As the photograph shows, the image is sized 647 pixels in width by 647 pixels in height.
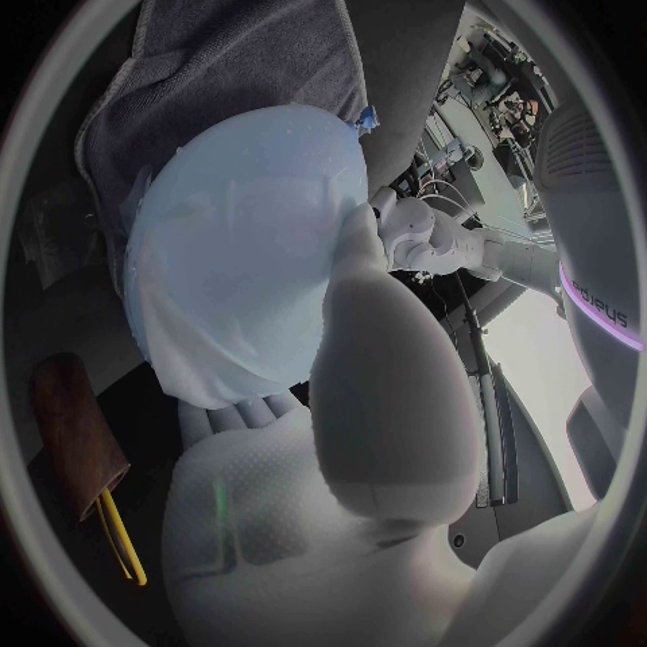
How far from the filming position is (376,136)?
0.250 meters

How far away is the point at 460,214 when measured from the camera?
3.074 feet

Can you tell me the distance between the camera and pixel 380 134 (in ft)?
0.808

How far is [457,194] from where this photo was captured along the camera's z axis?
913 mm

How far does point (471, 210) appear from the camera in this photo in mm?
889

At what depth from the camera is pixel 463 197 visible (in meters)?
0.884
